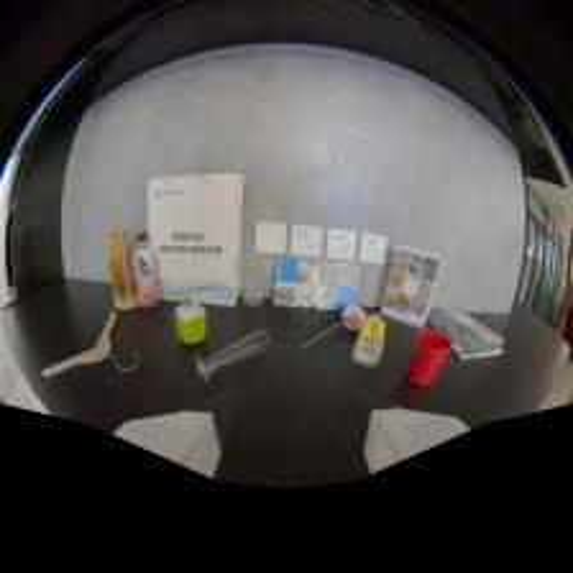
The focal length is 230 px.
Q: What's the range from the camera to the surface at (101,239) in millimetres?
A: 619 mm.
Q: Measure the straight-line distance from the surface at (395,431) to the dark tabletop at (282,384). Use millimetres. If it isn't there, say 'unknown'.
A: 287 mm.
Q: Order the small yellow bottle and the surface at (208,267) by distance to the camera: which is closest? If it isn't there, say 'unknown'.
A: The small yellow bottle.
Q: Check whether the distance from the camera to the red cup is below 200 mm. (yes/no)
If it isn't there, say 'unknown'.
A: No.
